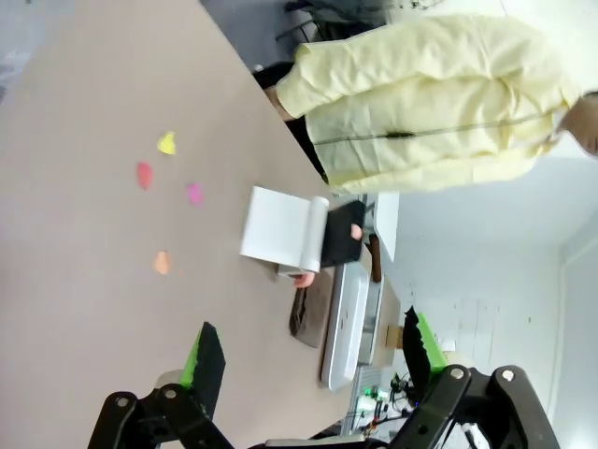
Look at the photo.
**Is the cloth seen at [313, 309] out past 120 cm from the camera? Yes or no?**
no

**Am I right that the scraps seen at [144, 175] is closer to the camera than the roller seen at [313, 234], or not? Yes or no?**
yes

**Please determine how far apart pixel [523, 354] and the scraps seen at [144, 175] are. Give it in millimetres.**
3959 mm

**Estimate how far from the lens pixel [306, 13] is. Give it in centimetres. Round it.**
266 cm or so.

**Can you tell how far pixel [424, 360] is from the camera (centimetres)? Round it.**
Close to 11 cm.

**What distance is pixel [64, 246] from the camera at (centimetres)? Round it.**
It's roughly 22 cm from the lens.

